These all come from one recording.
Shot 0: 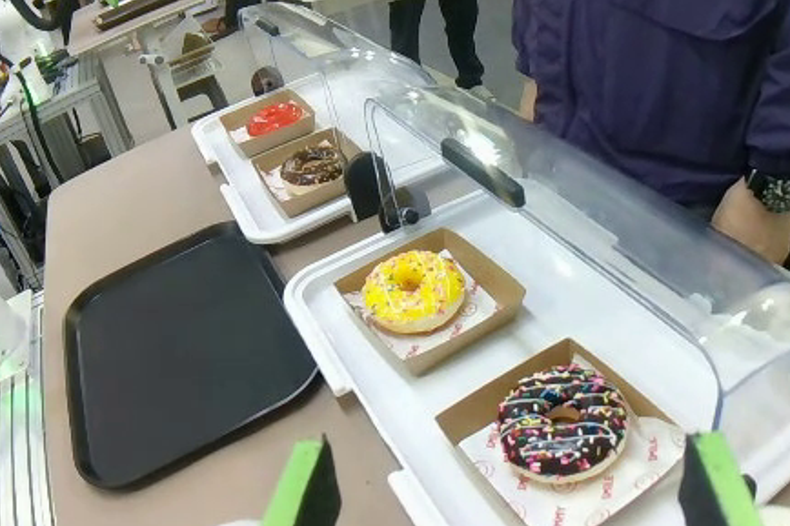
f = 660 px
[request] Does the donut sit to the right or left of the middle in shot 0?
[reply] right
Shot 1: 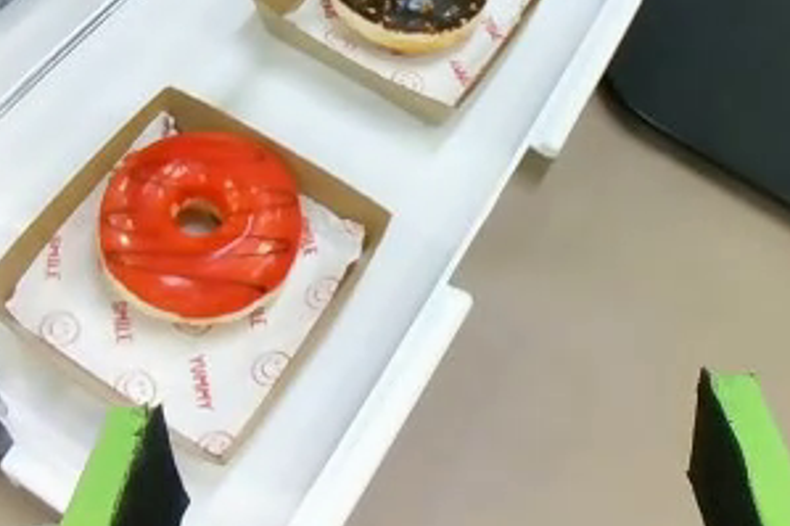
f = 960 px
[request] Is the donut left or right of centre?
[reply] left
